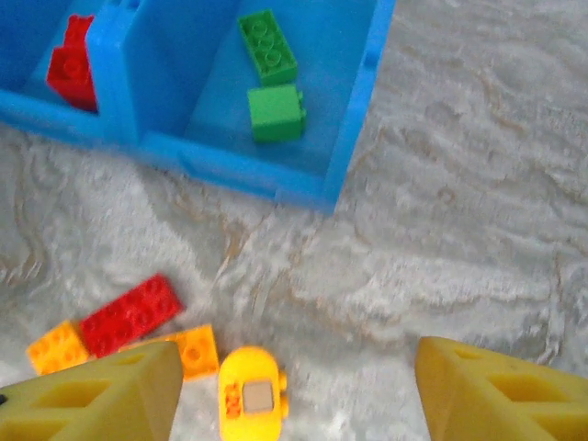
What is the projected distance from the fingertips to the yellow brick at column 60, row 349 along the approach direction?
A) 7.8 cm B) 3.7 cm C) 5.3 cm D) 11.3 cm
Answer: D
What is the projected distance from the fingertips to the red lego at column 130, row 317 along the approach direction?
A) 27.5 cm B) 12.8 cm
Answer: B
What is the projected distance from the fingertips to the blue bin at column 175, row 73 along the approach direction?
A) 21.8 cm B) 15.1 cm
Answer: A
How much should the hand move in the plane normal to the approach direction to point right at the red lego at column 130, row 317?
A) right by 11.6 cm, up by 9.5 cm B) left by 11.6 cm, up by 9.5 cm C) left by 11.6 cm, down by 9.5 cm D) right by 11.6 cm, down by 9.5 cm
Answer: C
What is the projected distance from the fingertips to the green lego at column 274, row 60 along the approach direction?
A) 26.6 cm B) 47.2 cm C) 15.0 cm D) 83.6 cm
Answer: A
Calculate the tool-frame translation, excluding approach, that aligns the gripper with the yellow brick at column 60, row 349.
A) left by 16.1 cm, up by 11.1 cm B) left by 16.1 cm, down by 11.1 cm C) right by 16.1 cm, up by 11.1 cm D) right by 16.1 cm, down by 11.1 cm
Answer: B
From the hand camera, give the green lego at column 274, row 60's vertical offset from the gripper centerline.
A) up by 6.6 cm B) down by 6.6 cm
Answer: A
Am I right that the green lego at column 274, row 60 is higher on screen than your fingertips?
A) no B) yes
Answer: B
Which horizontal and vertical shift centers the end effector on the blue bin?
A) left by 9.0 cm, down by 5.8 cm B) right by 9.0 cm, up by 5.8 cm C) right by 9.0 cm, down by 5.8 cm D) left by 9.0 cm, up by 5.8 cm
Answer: D
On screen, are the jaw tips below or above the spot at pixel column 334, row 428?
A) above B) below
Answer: A
